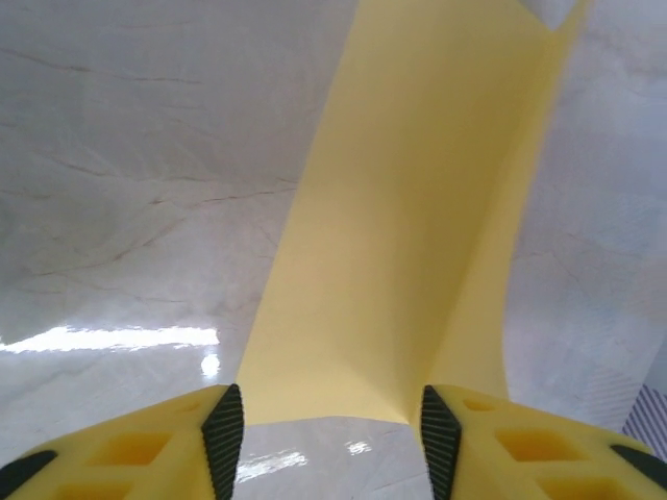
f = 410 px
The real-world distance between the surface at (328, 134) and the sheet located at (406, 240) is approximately 6 centimetres.
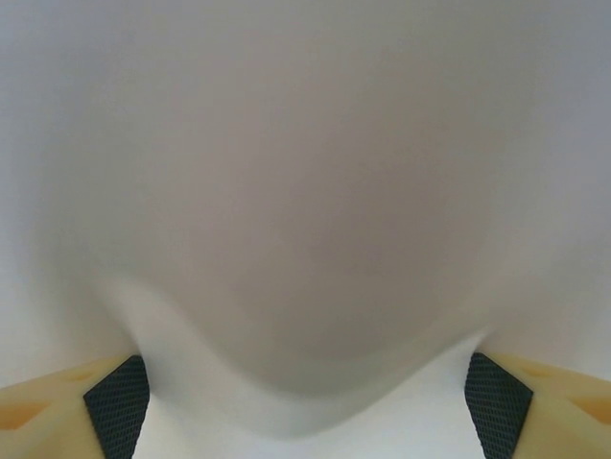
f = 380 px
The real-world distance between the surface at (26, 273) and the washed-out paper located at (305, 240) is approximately 6 centimetres.
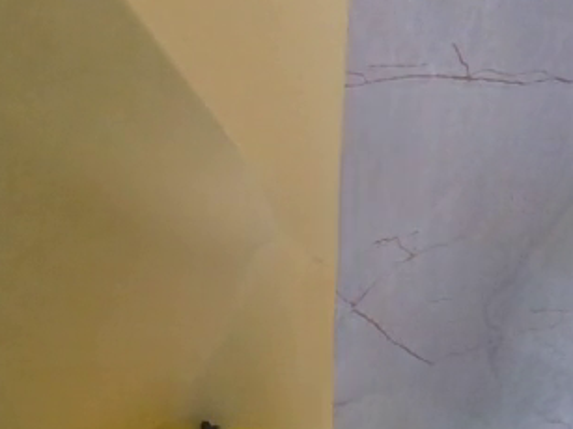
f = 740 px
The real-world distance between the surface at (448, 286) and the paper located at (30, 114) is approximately 9 centimetres.
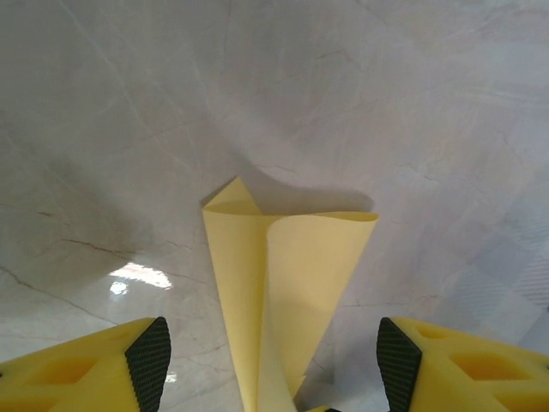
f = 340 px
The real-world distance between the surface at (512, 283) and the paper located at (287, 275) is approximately 35 centimetres.
